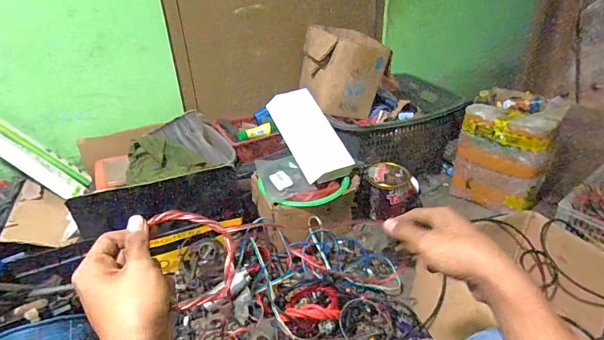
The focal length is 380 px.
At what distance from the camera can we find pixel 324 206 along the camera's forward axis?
1.111m

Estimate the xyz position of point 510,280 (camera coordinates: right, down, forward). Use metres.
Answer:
(0.175, 0.093, 0.317)

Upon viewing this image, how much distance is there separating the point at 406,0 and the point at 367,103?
1.433 feet

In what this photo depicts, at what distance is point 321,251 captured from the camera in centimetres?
109.5

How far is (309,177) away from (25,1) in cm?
94.0

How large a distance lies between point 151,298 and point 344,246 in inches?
34.52

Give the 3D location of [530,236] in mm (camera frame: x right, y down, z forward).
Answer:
(566, 166, 937)

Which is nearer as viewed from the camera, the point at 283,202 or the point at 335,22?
the point at 283,202

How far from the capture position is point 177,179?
3.427 ft

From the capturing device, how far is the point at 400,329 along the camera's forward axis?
3.001ft

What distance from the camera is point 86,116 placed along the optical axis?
1.235m

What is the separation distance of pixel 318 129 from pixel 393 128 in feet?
0.966

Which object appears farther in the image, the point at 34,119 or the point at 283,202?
the point at 34,119

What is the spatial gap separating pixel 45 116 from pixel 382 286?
115.3cm

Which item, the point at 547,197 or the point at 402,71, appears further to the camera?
the point at 402,71

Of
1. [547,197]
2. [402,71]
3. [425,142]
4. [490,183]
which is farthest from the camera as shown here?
[402,71]

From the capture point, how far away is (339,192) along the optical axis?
3.703 feet

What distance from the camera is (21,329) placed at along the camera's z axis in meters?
0.727

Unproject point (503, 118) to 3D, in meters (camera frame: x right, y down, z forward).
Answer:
(0.599, -0.152, 1.120)

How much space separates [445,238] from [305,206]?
29.23 inches

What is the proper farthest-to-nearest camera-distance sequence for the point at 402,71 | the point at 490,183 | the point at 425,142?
the point at 402,71 → the point at 425,142 → the point at 490,183

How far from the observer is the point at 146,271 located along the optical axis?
316 millimetres

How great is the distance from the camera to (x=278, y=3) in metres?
1.407
